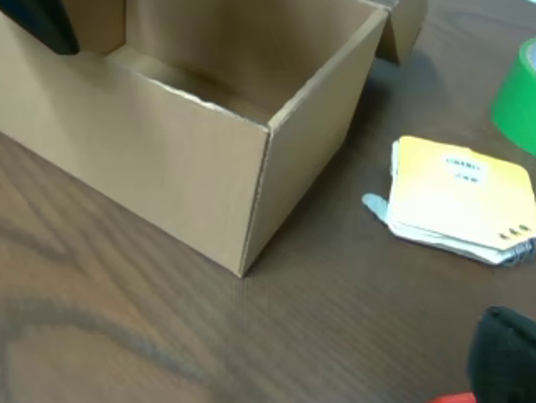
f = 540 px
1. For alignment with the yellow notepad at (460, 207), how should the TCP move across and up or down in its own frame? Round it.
Shift 14 centimeters to the right and 8 centimeters down.
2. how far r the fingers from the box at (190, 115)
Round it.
15 centimeters, roughly.
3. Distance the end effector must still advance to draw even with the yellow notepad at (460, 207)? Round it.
19 centimeters forward.
